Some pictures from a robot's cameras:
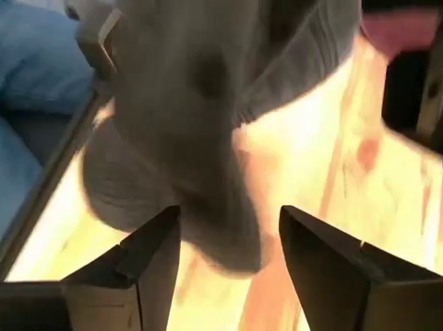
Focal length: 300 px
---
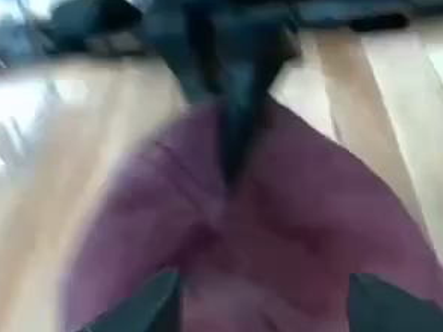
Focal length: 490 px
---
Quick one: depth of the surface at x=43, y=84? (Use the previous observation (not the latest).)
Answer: The distance between the lens and the surface at x=43, y=84 is 54.4 cm.
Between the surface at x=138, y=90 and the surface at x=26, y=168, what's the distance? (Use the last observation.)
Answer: The surface at x=26, y=168 lies at a distance from the surface at x=138, y=90 of about 13.0 cm.
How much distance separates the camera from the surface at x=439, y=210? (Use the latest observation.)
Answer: The scene depth at the surface at x=439, y=210 is 31.6 cm.
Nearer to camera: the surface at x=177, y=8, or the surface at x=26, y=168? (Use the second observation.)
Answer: Comparing the surface at x=177, y=8 and the surface at x=26, y=168, the smaller distance from the camera belongs to the surface at x=177, y=8.
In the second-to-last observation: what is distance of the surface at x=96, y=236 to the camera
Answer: Judging by eye, the surface at x=96, y=236 is 24.2 cm from the camera.
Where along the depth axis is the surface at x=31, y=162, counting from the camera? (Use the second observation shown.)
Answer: Measured from the camera, the surface at x=31, y=162 is 41.2 cm away.
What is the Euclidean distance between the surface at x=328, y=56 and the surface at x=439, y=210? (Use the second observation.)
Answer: The 3D distance between the surface at x=328, y=56 and the surface at x=439, y=210 comes to 21.1 cm.
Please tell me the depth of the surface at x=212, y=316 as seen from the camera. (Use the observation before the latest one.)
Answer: The surface at x=212, y=316 sits 22.4 cm from the camera.
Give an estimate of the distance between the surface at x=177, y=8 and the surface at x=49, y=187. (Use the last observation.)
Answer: A straight line from the surface at x=177, y=8 to the surface at x=49, y=187 would be 20.9 cm long.
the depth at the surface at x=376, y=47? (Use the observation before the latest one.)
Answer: The depth of the surface at x=376, y=47 is 31.8 cm.
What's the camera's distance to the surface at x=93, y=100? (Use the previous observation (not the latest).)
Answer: The surface at x=93, y=100 is at a depth of 28.7 cm.
